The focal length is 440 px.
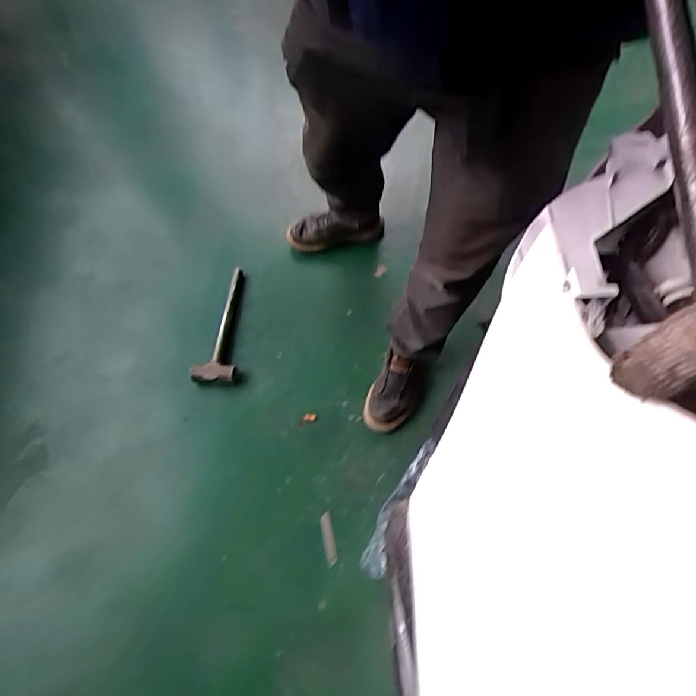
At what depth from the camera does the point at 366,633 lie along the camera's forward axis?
0.832 m

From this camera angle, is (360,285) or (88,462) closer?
(88,462)

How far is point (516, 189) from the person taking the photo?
0.542m

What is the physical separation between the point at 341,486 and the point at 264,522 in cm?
18.0

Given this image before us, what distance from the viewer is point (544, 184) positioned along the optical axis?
54.2 centimetres

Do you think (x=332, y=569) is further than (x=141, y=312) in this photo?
No

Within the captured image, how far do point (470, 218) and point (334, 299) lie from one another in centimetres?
61.9

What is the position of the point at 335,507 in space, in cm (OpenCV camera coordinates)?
(-2.8, 34.7, 95.4)

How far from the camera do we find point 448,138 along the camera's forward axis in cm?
55.2

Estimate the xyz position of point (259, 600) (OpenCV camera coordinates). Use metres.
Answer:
(-0.173, 0.493, 0.855)

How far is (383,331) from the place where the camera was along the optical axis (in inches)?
46.38

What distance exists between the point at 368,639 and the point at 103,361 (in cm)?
87.4

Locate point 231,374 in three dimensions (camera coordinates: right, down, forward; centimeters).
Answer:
(-27.8, 6.3, 105.1)

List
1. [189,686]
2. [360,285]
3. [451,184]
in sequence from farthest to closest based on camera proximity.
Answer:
[360,285] → [189,686] → [451,184]

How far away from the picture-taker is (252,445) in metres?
0.998

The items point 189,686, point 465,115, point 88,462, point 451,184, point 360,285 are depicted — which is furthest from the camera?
point 360,285

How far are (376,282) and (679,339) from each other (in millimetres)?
1039

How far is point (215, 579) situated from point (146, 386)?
56.2cm

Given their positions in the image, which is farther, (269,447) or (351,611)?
(269,447)

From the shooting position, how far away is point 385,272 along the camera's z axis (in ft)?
3.987

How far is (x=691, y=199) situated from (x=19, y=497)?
1.131m

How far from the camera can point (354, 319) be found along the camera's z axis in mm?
1170

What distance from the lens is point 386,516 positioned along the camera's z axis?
913 millimetres
